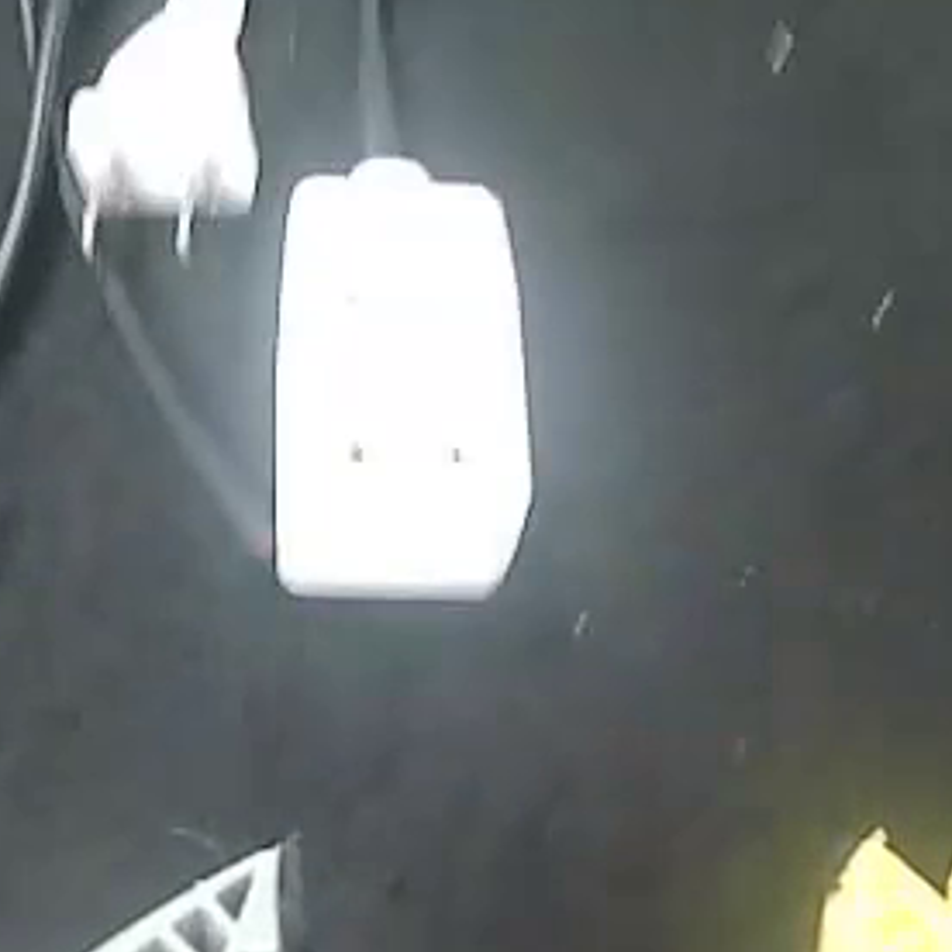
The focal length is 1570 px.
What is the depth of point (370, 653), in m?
0.201
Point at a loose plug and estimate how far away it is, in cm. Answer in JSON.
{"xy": [160, 129], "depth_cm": 21.0}
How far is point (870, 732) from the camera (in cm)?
20.5
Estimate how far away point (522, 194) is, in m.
0.228
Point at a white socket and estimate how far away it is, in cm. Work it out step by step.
Location: (398, 388)
Endpoints: (277, 379), (526, 379)
Size in pixels = 526 - 277 = 249 px
Physical size ≈ 3.0 cm
Depth = focal length * physical size / size in pixels = 1570 * 3.0 / 249 = 18.9 cm
